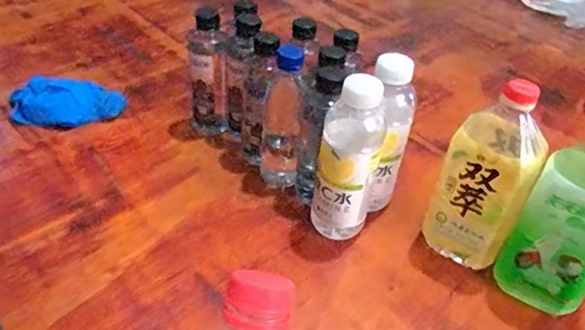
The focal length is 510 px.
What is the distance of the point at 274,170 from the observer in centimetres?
67.6

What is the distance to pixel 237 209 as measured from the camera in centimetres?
63.0

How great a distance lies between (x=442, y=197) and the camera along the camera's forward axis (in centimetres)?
54.7

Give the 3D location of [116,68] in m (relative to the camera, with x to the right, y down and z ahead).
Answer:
(-0.314, -0.172, 0.904)

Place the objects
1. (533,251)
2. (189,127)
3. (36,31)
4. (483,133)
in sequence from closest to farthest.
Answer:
(533,251)
(483,133)
(189,127)
(36,31)

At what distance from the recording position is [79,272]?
53.6 centimetres

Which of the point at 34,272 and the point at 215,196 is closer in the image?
the point at 34,272

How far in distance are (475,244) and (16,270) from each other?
489 mm

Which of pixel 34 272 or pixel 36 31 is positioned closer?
pixel 34 272

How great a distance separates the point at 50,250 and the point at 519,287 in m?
0.508

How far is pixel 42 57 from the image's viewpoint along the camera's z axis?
921mm

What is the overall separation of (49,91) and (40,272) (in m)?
0.333

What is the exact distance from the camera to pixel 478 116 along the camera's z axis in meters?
0.557

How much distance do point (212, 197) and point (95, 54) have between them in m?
0.464

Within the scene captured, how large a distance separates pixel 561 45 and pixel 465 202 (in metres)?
0.749

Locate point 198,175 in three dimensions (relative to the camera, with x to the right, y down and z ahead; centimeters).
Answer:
(-12.5, 1.4, 67.5)

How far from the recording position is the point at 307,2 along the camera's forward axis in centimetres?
123.1

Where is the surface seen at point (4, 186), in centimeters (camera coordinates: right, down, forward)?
(-36.0, 2.7, 63.4)

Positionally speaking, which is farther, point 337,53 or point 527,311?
point 337,53

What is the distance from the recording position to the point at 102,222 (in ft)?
1.946

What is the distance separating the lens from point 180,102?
81.1 cm

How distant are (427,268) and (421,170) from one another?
191 mm

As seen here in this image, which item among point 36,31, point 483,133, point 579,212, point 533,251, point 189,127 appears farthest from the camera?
point 36,31
